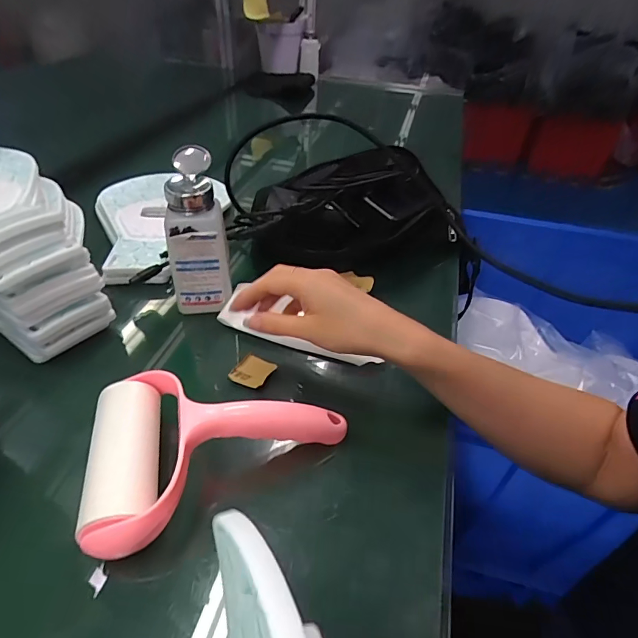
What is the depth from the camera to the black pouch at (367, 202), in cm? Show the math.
Opposite edges: (254, 240), (429, 191)
True span parallel to the image plane ≈ 22.2 cm
Span in the image = √((429 − 254)² + (240 − 191)²) = 182 px
Focal length ≈ 420 px
Distance from the camera = focal length × true span ÷ span in the image = 420 × 22.2 ÷ 182 = 51.2 cm
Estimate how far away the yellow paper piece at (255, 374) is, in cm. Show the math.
Opposite edges: (228, 377), (277, 366)
True span parallel to the image plane ≈ 4.5 cm
Span in the image = √((277 − 228)² + (377 − 366)²) = 50 px
Distance from the camera = focal length × true span ÷ span in the image = 420 × 4.5 ÷ 50 = 37.8 cm
